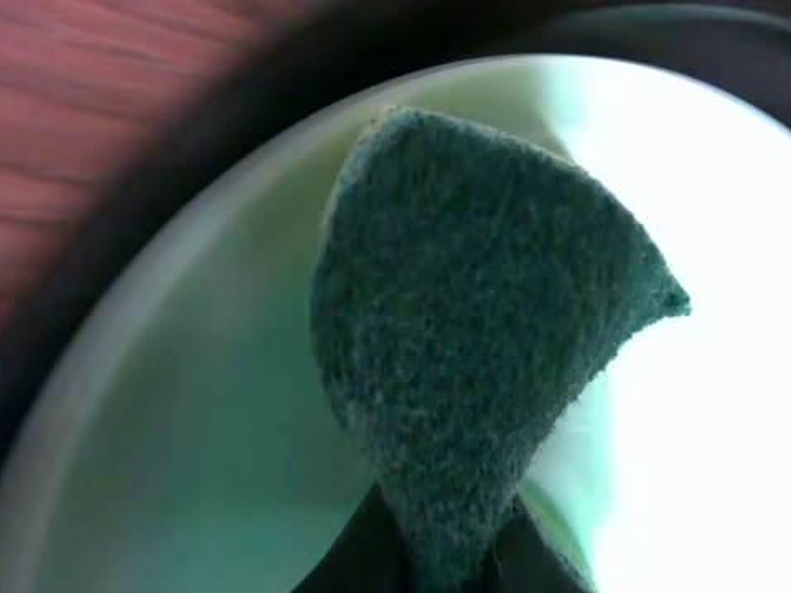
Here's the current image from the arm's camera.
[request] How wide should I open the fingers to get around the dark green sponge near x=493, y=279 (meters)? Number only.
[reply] 0.041
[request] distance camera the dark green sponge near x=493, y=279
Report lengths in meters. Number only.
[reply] 0.073
